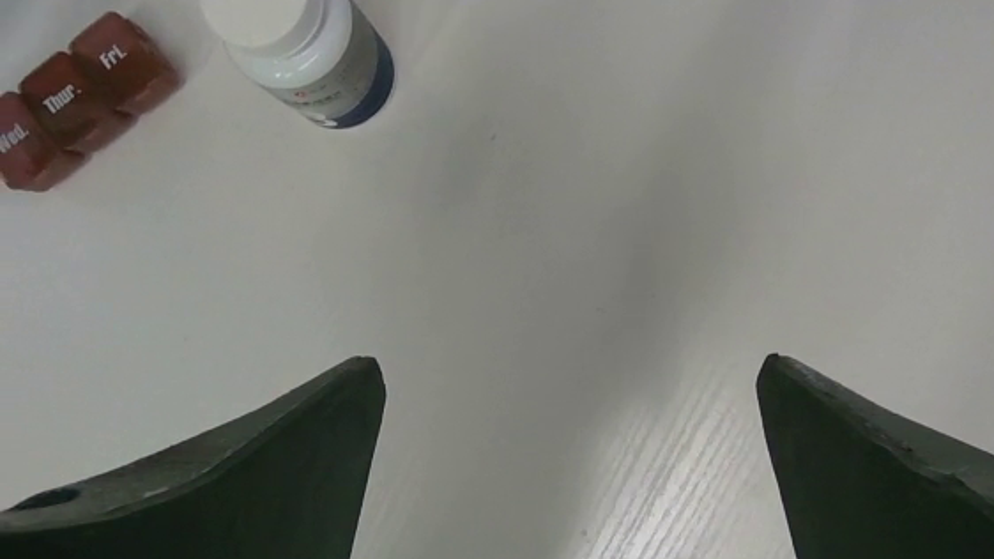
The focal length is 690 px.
Is my hand over to the right of the round white cap at [260, 4]? yep
What's the sideways direction that gets the gripper clear of the bottle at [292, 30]? right
